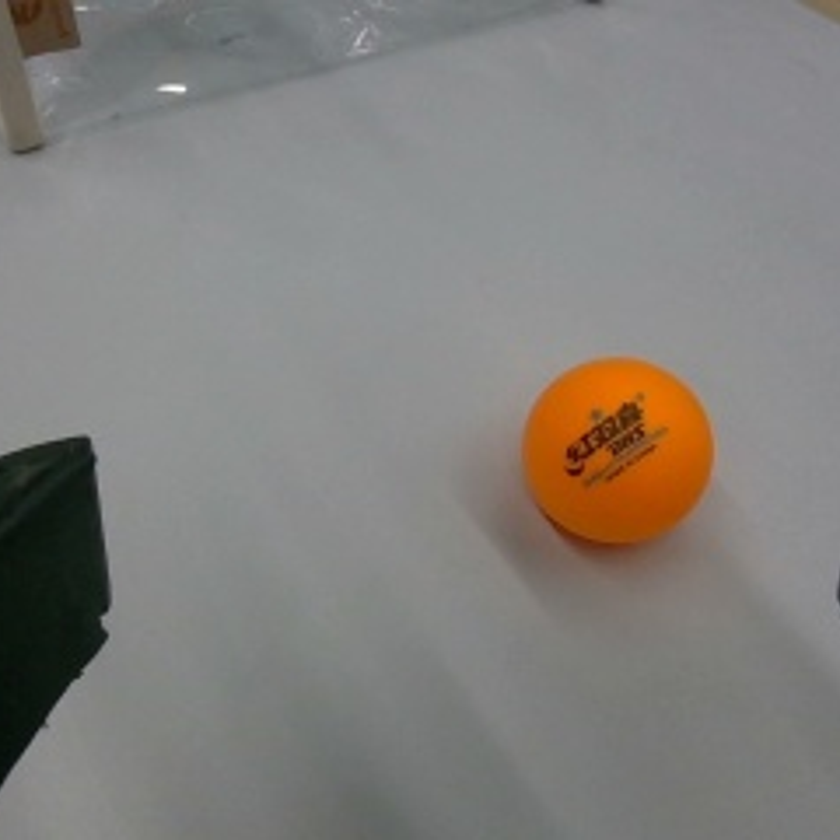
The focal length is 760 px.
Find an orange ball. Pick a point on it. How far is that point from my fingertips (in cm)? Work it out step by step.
Where the fingertips would meet: at (468, 463), depth ≈ 11.2 cm
Orange ball: at (617, 435), depth ≈ 14.8 cm
Ahead = object depth - fingertip depth = 14.8 - 11.2 = 3.6 cm
Right of the fingertips ≈ 3.2 cm
Down from the fingertips ≈ -0.3 cm
Total distance = √(ahead² + right² + down²) = √(3.6² + 3.2² + (-0.3)²) = 4.8 cm
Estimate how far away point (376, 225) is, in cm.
23.2
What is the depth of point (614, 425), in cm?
14.8
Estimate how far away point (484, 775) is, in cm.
14.3
